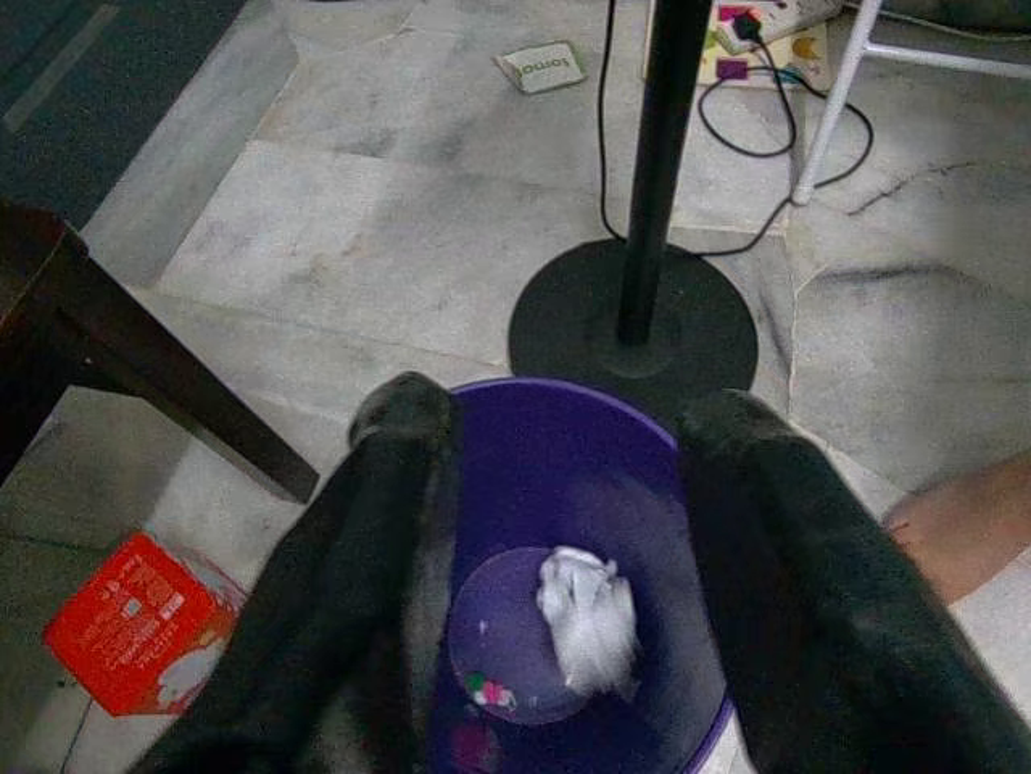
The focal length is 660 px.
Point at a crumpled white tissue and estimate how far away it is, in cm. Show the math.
Location: (588, 623)
Edge pixels: (575, 549), (602, 690)
Apparent span = √((602 − 575)² + (690 − 549)²) = 144 px
True span ≈ 12.4 cm
Depth = focal length × true span / apparent span = 660 × 12.4 / 144 = 56.8 cm
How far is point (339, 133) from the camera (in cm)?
96.2
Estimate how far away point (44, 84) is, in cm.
82.1
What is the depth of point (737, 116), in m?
0.92
